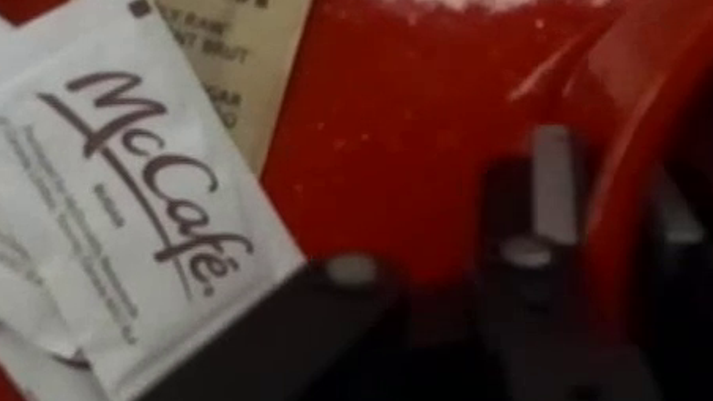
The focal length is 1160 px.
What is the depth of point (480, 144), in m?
0.21
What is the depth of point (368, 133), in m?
0.21
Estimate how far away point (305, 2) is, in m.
0.20
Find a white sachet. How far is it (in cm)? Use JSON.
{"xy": [126, 194], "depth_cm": 19.1}
